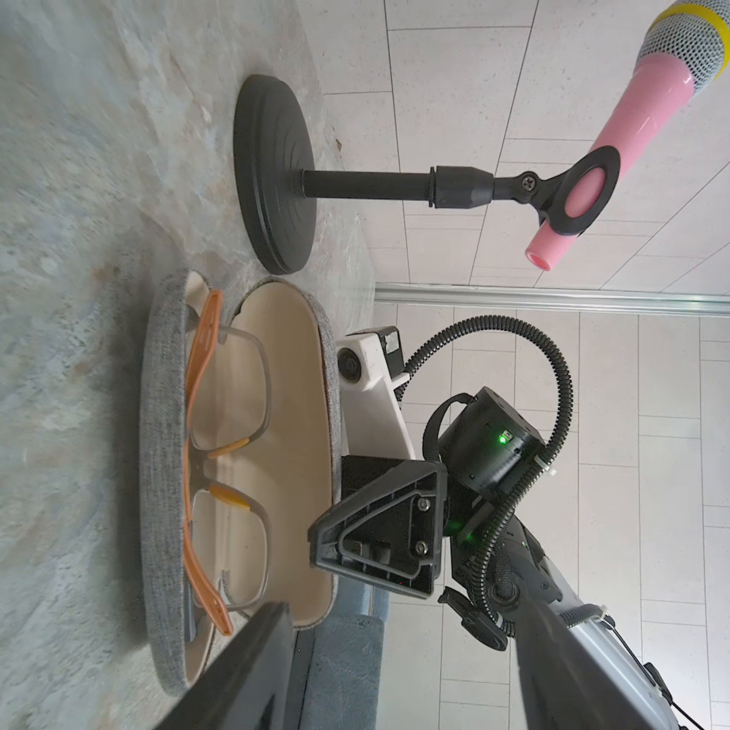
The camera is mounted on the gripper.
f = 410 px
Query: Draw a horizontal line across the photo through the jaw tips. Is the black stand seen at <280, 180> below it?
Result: No.
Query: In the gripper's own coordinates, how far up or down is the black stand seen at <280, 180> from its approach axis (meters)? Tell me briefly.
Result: Around 0.079 metres up, I think.
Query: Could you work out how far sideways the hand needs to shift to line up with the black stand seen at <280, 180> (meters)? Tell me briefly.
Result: Best guess: 0.078 metres to the left.
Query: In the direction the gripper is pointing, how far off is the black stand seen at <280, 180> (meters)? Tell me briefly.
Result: 0.214 metres ahead.
